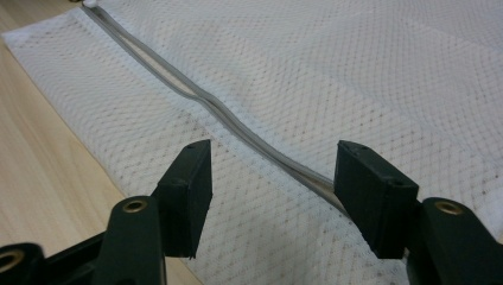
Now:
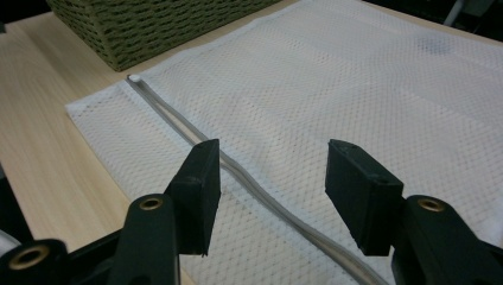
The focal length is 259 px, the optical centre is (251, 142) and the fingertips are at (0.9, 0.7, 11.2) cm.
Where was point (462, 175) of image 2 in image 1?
[479, 109]
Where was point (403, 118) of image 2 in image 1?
[412, 50]
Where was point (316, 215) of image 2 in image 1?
[307, 151]
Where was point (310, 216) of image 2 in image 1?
[300, 153]
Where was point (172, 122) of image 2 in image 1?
[137, 55]
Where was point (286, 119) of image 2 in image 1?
[273, 48]
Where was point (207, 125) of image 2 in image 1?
[177, 55]
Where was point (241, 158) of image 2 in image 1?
[217, 90]
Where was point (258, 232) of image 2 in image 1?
[236, 171]
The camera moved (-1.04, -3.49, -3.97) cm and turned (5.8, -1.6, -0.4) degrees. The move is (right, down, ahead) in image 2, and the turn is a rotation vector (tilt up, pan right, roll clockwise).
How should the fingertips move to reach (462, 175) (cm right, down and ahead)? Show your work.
In image 1: (479, 109)
Lens distortion: small
Corrected for the turn = (479, 109) rotated by (-5.8, 1.6, 0.4) degrees = (491, 137)
Parallax in y = 137 - 175 = -38 px
Pixels from centre = 137 - 142 = -5 px
Depth = (focal length * move down - pixels from centre * move ahead) / parallax = (259 * (-3.49) - (-5) * (-3.97)) / (-38) = (-903.91 - 19.85) / (-38) = -923.76 / (-38) = 24.3 cm
Right of the camera ~ 20.0 cm
Down from the camera ~ 3.1 cm
Offset = (right, down, depth) - fingertips = (20.0, 3.1, 24.3) - (0.9, 0.7, 11.2) = (19.1, 2.4, 13.1) cm
Would closing now pinch that exact spot? no
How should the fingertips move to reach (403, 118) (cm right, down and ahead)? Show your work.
In image 1: (412, 50)
Lens distortion: small
Corrected for the turn = (412, 50) rotated by (-5.8, 1.6, 0.4) degrees = (418, 78)
Parallax in y = 78 - 118 = -40 px
Pixels from centre = 78 - 142 = -64 px
Depth = (focal length * move down - pixels from centre * move ahead) / parallax = (259 * (-3.49) - (-64) * (-3.97)) / (-40) = (-903.91 - 254.08) / (-40) = -1157.99 / (-40) = 28.9 cm
Right of the camera ~ 17.2 cm
Down from the camera ~ -2.7 cm
Offset = (right, down, depth) - fingertips = (17.2, -2.7, 28.9) - (0.9, 0.7, 11.2) = (16.3, -3.4, 17.7) cm
Would closing now pinch that exact spot? no
